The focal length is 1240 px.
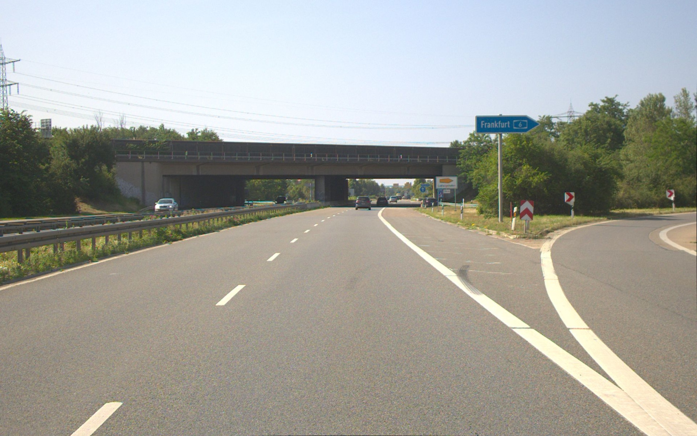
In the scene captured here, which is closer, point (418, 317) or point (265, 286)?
point (418, 317)

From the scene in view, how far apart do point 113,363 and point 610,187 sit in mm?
67277

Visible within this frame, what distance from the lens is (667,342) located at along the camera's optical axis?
1318 cm

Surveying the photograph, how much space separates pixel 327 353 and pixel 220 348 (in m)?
1.12

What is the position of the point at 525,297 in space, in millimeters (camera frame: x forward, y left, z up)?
(18668, -2694, -1254)

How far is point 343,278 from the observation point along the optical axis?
22549 mm

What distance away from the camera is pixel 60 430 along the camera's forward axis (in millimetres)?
8023

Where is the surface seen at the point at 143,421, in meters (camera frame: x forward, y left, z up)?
(8.36, 1.36, -1.39)

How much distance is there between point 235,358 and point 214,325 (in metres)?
3.05

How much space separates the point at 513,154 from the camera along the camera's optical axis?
75827 millimetres

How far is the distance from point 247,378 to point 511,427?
2962mm

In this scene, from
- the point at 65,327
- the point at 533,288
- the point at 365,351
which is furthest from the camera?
the point at 533,288

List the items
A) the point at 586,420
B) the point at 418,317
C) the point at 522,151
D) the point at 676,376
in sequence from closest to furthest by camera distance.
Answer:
the point at 586,420
the point at 676,376
the point at 418,317
the point at 522,151

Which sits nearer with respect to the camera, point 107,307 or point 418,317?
point 418,317

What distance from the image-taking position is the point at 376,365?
36.5ft

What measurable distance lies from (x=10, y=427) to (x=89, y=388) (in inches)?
64.3

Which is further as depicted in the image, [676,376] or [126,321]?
[126,321]

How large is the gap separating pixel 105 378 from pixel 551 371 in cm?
383

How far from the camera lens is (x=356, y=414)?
883 centimetres

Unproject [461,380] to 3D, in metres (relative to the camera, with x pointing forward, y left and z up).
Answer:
(10.32, -0.96, -1.37)

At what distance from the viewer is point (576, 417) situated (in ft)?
28.4

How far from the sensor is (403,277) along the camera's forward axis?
2310 centimetres

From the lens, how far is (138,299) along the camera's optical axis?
1799 cm
